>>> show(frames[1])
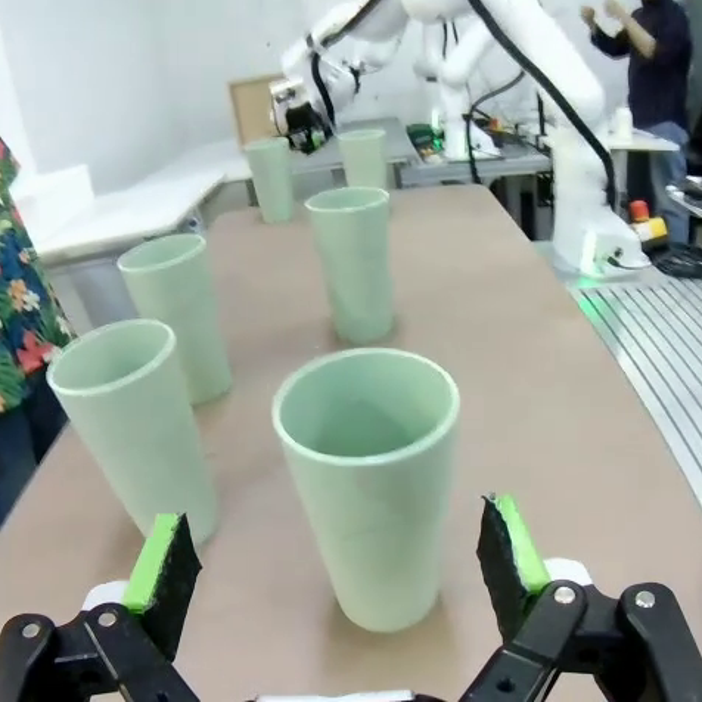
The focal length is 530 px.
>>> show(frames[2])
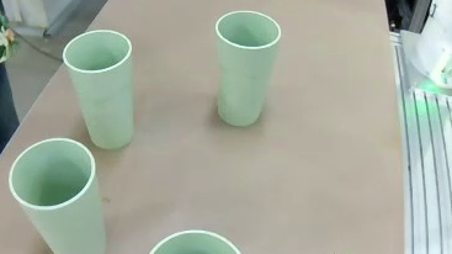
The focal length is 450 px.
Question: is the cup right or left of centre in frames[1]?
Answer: Left.

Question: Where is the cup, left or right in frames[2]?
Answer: Left.

